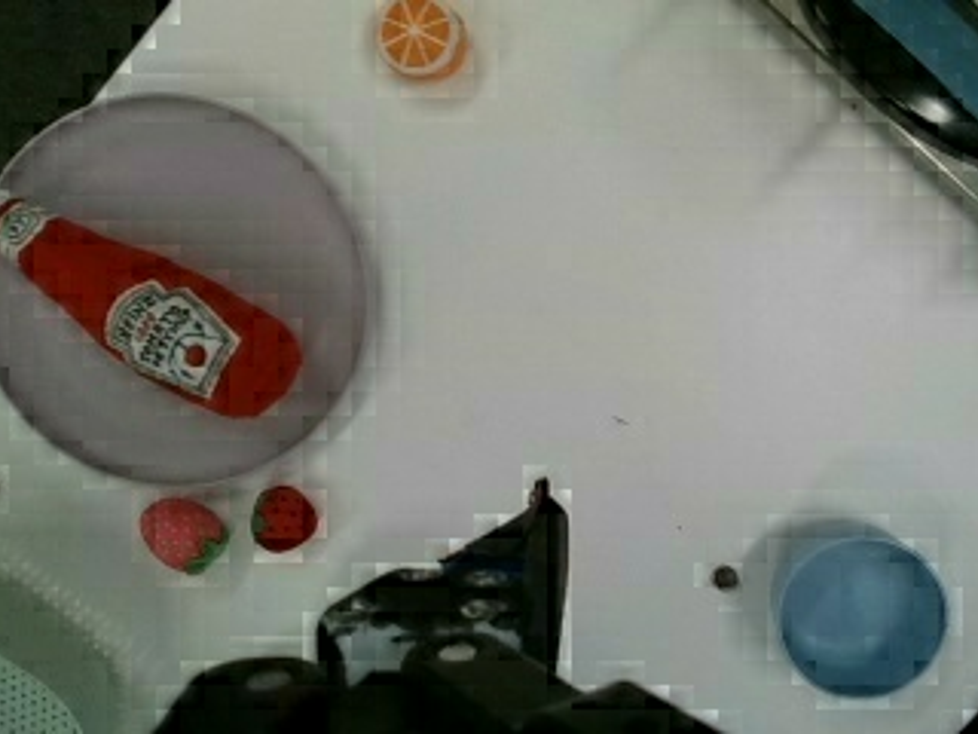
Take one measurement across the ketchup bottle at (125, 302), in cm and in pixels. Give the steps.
Physical span ≈ 5.7 cm
Edges: (103, 345), (151, 256)
Span in pixels = √((151 − 103)² + (345 − 256)²) = 101 px
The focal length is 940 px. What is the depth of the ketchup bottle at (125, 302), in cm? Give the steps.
Distance = focal length × physical span ÷ span in pixels = 940 × 5.7 ÷ 101 = 53.0 cm
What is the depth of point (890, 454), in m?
0.597
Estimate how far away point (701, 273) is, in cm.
60.0
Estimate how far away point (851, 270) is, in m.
0.603
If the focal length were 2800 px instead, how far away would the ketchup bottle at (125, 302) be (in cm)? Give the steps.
Distance = focal length × physical span ÷ span in pixels = 2800 × 5.7 ÷ 101 = 158.0 cm
